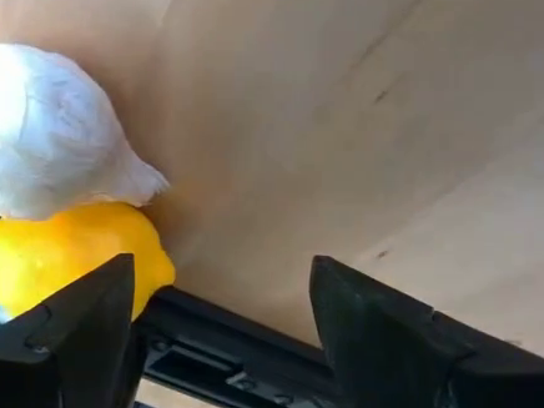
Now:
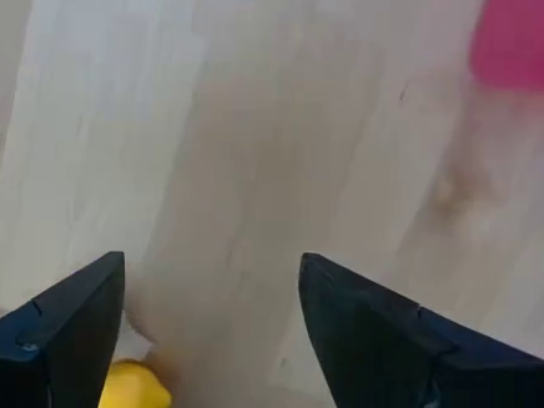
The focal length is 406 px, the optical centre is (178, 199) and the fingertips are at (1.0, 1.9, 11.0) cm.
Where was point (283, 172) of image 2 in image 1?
out of view
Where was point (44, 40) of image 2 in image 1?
out of view
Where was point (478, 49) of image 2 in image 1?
out of view
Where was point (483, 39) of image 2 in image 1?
out of view
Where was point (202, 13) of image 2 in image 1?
out of view
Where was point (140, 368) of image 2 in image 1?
[135, 220]
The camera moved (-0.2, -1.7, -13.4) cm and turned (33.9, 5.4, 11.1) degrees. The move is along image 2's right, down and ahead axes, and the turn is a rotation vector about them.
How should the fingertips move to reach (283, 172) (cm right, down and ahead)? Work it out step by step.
In image 1: out of view, so can't triangulate
Depth ~ 22.8 cm
Right of the camera = (x - centre x) * depth / focal length = (283 - 178) * 22.8 / 406 = 5.9 cm
Down from the camera = (y - centre y) * depth / focal length = (172 - 199) * 22.8 / 406 = -1.5 cm
Offset = (right, down, depth) - fingertips = (5.9, -1.5, 22.8) - (1.0, 1.9, 11.0) = (4.9, -3.4, 11.8) cm
Would the fingertips close on that exact spot? no
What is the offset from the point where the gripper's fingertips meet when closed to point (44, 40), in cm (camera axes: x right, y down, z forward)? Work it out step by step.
In image 1: out of view, so can't triangulate
Depth ~ 21.3 cm
Right of the camera = (x - centre x) * depth / focal length = (44 - 178) * 21.3 / 406 = -7.0 cm
Down from the camera = (y - centre y) * depth / focal length = (40 - 199) * 21.3 / 406 = -8.3 cm
Offset = (right, down, depth) - fingertips = (-7.0, -8.3, 21.3) - (1.0, 1.9, 11.0) = (-8.0, -10.2, 10.3) cm
Would the fingertips close on that exact spot? no
